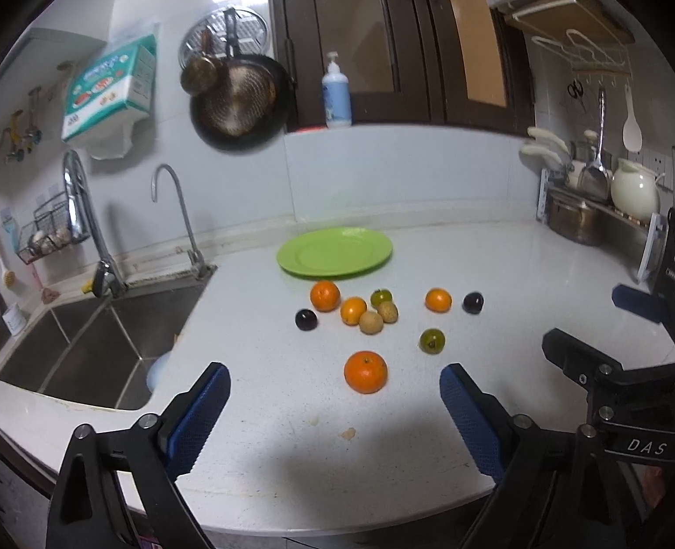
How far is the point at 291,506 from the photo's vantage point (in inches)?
5.65

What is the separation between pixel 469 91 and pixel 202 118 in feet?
2.234

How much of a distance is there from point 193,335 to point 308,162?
424 millimetres

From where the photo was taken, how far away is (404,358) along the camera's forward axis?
0.277m

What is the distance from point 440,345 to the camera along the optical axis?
0.880 feet

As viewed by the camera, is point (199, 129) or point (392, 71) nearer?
point (199, 129)

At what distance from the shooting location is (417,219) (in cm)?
63.2

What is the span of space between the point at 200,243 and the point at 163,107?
0.360 metres

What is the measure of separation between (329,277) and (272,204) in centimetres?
25.7

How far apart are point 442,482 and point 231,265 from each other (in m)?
0.533

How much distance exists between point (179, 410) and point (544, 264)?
598 mm

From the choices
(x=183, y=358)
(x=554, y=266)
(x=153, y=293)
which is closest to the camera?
(x=183, y=358)

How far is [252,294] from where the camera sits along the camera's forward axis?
0.430m

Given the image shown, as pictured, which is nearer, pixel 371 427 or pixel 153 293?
pixel 371 427

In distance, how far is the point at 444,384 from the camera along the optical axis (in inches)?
4.09

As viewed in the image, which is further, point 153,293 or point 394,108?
point 394,108

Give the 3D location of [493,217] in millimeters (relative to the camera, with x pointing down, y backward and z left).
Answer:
(-164, -647, -433)

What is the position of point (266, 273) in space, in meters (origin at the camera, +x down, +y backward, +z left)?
(-0.002, -0.490, 0.132)

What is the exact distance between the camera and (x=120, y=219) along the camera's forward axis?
0.541 m

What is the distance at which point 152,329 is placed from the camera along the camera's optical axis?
553mm

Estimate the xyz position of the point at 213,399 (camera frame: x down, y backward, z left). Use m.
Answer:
(0.048, -0.088, 0.048)

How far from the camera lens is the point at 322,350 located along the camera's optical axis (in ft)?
0.985

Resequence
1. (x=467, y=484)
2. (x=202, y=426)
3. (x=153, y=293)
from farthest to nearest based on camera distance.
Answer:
(x=153, y=293)
(x=467, y=484)
(x=202, y=426)
